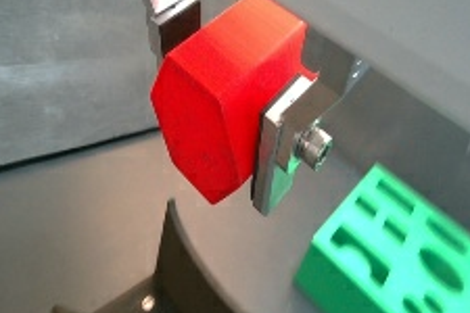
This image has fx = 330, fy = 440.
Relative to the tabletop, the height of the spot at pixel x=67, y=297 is 0in.
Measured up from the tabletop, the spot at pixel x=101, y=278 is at 0in.
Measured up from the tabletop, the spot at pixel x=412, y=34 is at 9in.
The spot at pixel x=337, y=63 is 9in above the tabletop.
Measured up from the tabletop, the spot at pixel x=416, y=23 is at 9in.
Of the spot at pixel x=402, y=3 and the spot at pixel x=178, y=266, the spot at pixel x=178, y=266 is lower.
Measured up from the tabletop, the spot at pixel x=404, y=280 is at 2in.
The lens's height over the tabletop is 10in.
